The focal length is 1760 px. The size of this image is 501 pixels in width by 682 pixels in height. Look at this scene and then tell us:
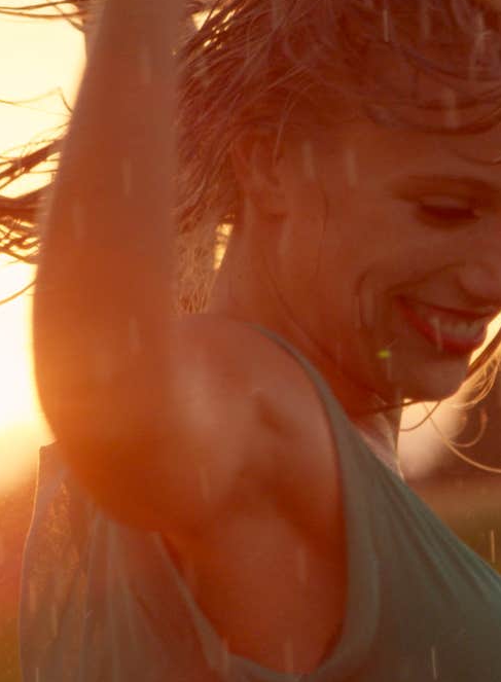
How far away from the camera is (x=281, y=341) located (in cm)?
223

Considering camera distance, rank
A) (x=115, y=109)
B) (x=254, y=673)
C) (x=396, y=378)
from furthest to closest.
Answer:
(x=396, y=378) > (x=254, y=673) > (x=115, y=109)

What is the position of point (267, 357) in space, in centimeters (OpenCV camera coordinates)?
(2, 2, 216)

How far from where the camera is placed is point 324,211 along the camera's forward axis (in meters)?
2.43

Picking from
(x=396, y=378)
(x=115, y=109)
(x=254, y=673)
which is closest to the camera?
(x=115, y=109)

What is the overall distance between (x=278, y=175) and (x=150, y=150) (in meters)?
0.80

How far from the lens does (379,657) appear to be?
2212mm

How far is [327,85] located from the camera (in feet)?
7.97

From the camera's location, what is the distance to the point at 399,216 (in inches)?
94.0

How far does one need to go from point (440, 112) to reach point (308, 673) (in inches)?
30.3

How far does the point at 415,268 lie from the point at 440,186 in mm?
118

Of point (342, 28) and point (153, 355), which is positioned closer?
point (153, 355)

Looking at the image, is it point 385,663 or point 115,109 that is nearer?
point 115,109

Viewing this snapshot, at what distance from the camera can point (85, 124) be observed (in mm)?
1703

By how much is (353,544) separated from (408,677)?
213 millimetres

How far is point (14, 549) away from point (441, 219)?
14.5 feet

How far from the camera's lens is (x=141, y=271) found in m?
1.72

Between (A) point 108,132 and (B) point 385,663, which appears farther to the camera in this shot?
(B) point 385,663

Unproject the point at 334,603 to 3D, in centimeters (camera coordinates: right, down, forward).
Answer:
(11, 33, 221)

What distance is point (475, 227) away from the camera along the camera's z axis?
7.96 ft

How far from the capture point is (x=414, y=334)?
2490 mm

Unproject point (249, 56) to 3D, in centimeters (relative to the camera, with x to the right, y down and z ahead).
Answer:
(0, -41, 254)

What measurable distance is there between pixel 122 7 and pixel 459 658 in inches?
40.7
